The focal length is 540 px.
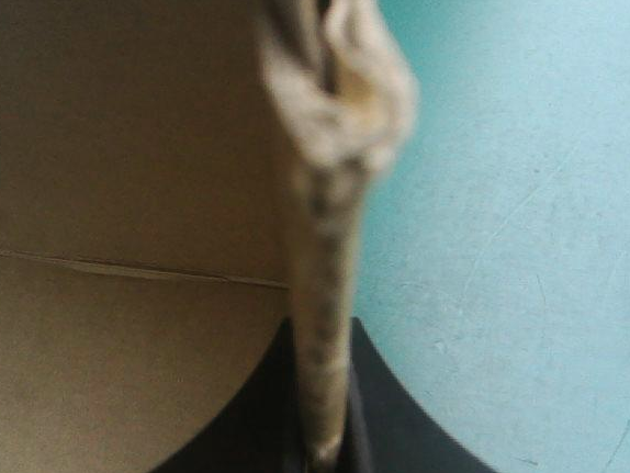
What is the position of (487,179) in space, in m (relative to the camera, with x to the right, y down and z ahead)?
(0.073, -0.024, 0.230)

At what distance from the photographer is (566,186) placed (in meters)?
0.223

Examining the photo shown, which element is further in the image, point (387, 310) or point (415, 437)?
point (387, 310)

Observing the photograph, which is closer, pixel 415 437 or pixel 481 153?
pixel 415 437

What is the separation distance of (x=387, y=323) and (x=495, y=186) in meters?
0.075

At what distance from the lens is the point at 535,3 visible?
0.267 m

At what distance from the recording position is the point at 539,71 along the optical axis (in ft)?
0.819

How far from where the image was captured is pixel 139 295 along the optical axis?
212mm

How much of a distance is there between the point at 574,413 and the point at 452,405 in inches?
1.57

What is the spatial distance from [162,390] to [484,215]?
142mm

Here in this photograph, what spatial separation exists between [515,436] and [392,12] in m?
0.206

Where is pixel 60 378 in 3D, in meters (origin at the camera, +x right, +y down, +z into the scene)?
(-0.094, 0.052, 0.205)

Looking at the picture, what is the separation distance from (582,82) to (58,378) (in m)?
0.251

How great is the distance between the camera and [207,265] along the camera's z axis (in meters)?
0.211

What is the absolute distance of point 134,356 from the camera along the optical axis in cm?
20.5

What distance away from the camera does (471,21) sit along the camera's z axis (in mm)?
269

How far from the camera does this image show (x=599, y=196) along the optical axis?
21.9cm

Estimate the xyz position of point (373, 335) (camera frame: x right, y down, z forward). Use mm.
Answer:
(22, 38, 208)

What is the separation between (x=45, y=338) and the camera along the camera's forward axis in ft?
0.695

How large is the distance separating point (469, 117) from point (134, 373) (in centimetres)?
17.6

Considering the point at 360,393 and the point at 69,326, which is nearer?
the point at 360,393
